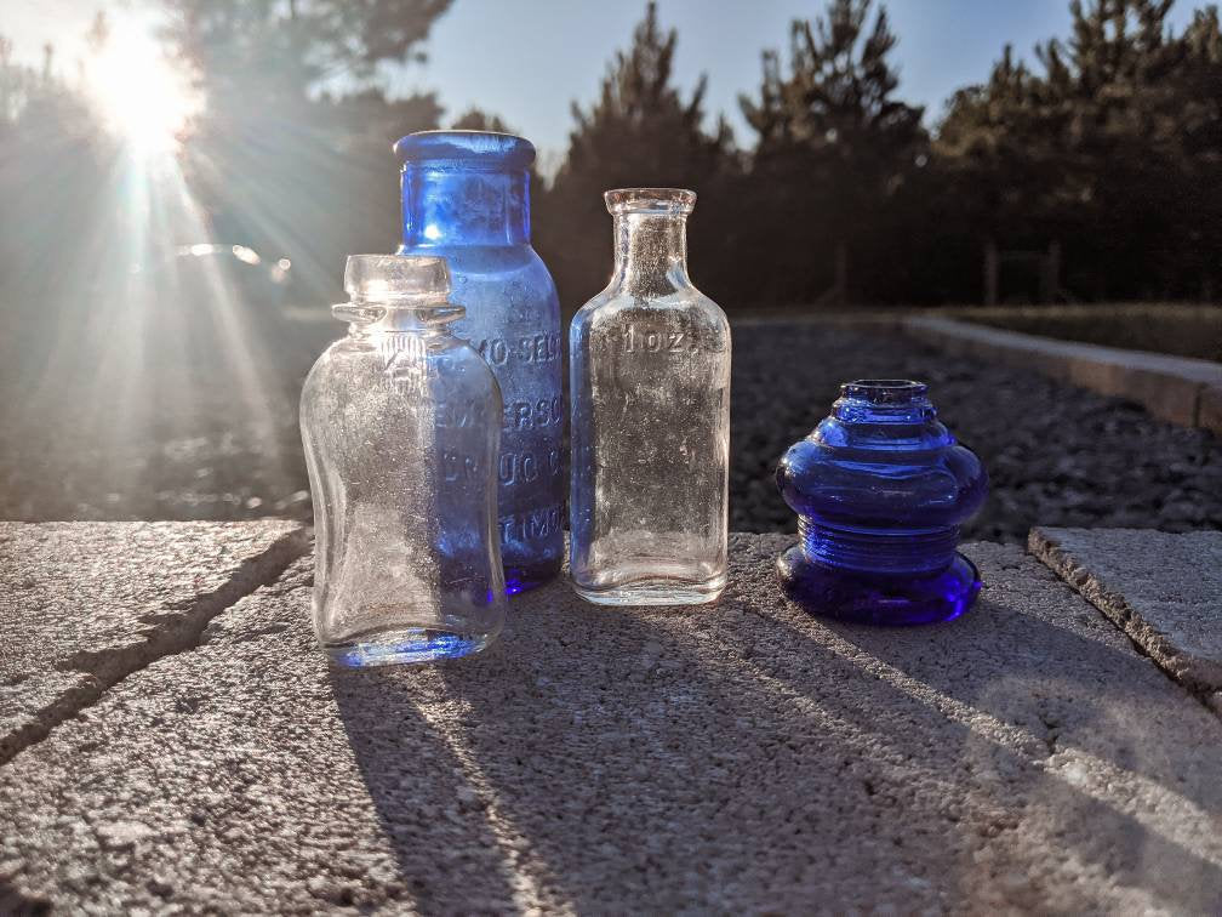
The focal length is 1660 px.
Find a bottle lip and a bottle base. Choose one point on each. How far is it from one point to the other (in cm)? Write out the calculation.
Bottle lip: at (466, 148), depth ≈ 34.8 cm
Bottle base: at (879, 592), depth ≈ 35.4 cm
Offset across the image ≈ 12.8 cm
Depth offset = 35.4 - 34.8 = 0.6 cm
Straight-line distance = sqrt(offset across the image^2 + depth offset^2) = sqrt(12.8^2 + 0.6^2) = 12.8 cm
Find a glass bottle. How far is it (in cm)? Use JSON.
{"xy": [497, 318], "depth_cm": 35.9}
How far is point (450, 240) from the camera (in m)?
0.36
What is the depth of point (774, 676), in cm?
32.9
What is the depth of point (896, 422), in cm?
36.1
